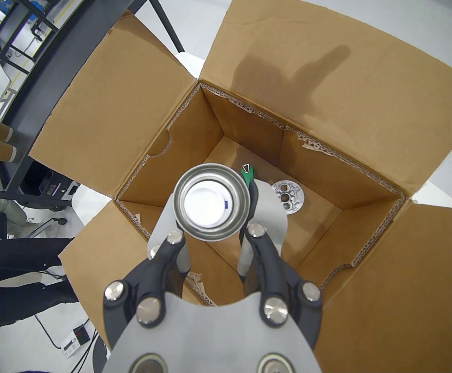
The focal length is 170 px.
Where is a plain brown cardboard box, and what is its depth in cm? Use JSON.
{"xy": [292, 75], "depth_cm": 18.8}
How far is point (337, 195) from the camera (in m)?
0.266
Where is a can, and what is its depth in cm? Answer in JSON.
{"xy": [210, 197], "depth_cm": 9.4}
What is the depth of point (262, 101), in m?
0.209
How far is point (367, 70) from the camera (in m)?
0.154
